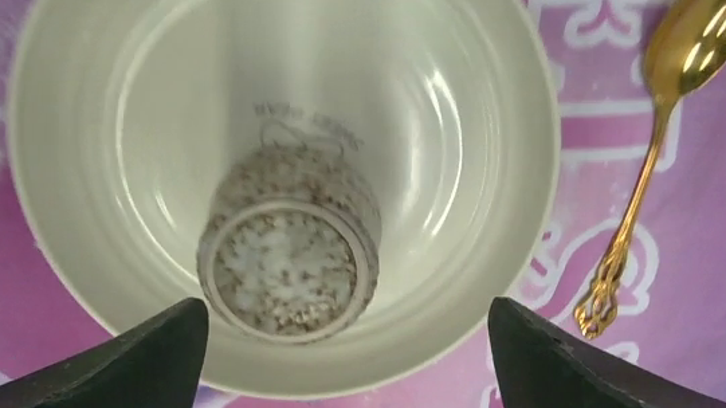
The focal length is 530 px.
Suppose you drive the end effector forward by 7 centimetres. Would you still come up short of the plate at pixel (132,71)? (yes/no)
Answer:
yes
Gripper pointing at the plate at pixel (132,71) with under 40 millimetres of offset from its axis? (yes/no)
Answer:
no
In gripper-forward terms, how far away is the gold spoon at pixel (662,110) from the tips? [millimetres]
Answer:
94 millimetres
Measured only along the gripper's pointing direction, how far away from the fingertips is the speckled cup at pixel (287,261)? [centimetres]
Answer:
3.3 centimetres
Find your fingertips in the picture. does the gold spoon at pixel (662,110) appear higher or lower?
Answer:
higher
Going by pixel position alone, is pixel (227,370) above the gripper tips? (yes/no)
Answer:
no
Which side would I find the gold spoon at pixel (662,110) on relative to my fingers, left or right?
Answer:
right
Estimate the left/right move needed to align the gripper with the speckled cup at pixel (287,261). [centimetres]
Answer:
2.2 centimetres to the left
